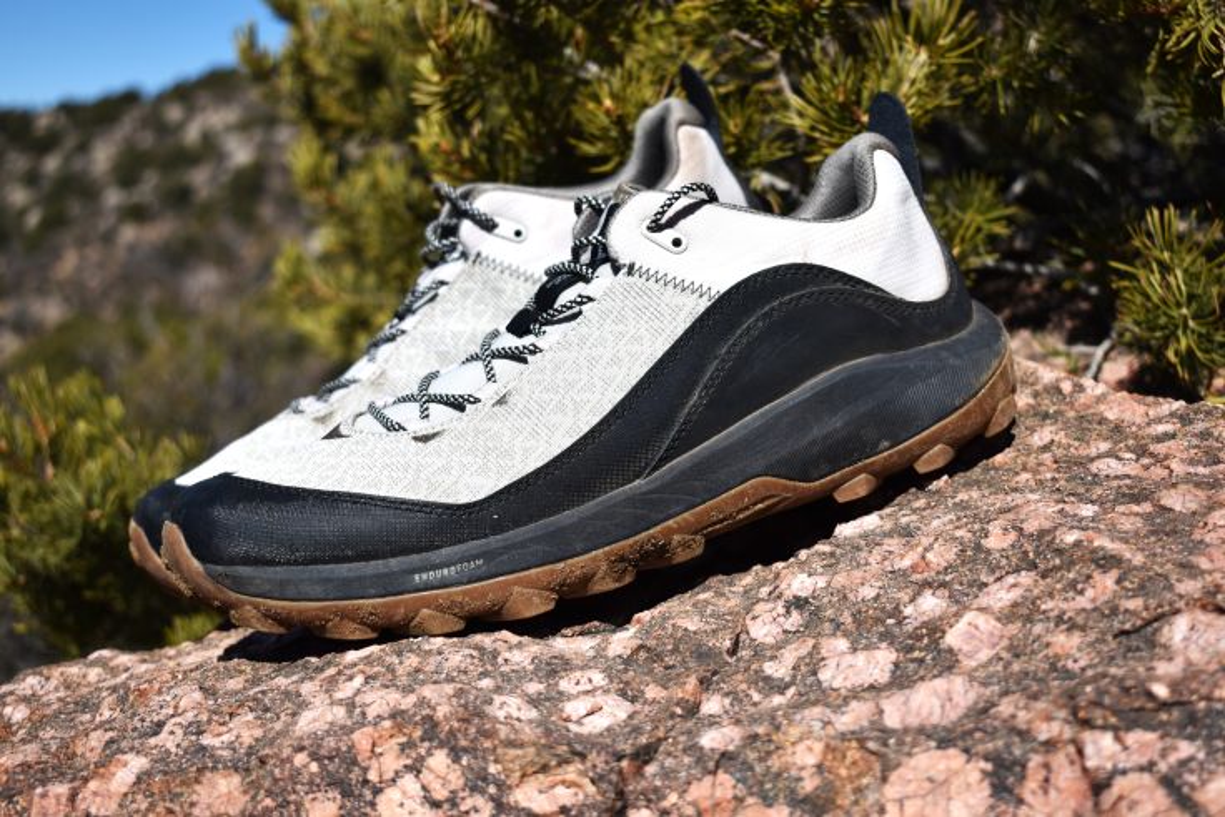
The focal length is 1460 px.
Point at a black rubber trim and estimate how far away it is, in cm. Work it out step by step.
Position in the image: (613, 445)
Edge pixels: (200, 558), (959, 285)
Size in pixels = sqrt((959 - 200)^2 + (558 - 285)^2) = 807 px
Physical size: about 25.9 cm
Distance from the camera = focal length * physical size / size in pixels = 1460 * 25.9 / 807 = 46.9 cm
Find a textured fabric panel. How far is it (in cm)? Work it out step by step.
Position in the image: (513, 413)
Edge pixels: (247, 476), (706, 303)
Size in pixels = sqrt((706 - 247)^2 + (476 - 303)^2) = 491 px
Physical size: about 15.7 cm
Distance from the camera = focal length * physical size / size in pixels = 1460 * 15.7 / 491 = 46.7 cm
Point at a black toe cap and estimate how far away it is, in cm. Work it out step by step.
Position in the image: (310, 524)
Edge pixels: (173, 518), (483, 531)
Size in pixels = sqrt((483 - 173)^2 + (531 - 518)^2) = 310 px
Physical size: about 9.6 cm
Distance from the camera = focal length * physical size / size in pixels = 1460 * 9.6 / 310 = 45.2 cm
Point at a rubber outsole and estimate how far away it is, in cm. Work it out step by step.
Position in the image: (606, 558)
Edge pixels: (240, 624), (1012, 418)
Size in pixels = sqrt((1012 - 240)^2 + (624 - 418)^2) = 799 px
Physical size: about 25.0 cm
Distance from the camera = focal length * physical size / size in pixels = 1460 * 25.0 / 799 = 45.7 cm
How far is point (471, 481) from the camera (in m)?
0.458
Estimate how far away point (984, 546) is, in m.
0.438
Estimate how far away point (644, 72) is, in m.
0.628
